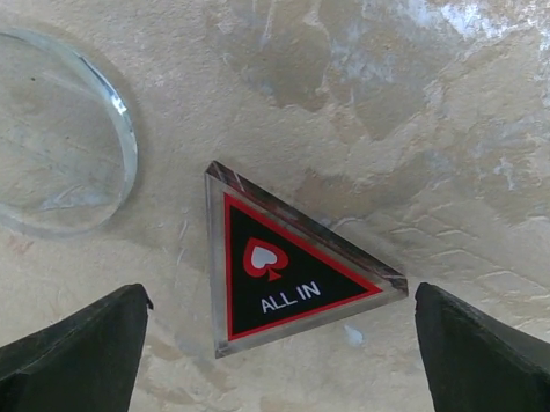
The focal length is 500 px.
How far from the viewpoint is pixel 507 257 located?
0.490 feet

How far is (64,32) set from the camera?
139 mm

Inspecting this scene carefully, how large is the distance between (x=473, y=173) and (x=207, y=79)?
77 millimetres

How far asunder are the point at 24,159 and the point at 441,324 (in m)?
0.130

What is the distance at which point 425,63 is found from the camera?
0.128 meters

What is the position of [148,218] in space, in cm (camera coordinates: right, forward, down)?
(-4.0, 16.2, 0.4)

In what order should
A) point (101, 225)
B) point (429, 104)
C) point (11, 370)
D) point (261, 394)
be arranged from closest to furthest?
point (11, 370) → point (429, 104) → point (101, 225) → point (261, 394)

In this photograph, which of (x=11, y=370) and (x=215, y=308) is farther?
(x=215, y=308)

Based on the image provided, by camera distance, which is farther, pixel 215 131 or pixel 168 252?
pixel 168 252

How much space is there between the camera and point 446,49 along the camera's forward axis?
0.413 ft

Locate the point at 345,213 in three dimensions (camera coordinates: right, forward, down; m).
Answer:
(0.021, 0.151, 0.002)

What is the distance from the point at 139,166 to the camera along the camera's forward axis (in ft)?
0.504

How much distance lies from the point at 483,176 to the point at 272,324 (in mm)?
80

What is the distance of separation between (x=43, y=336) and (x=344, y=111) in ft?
0.299

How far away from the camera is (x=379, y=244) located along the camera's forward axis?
154 millimetres

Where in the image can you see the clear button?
(24, 131)

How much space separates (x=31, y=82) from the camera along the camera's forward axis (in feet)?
0.470

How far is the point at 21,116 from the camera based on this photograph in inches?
5.80

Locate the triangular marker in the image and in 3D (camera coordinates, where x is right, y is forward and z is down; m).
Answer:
[293, 264], at (0.006, 0.154, 0.018)
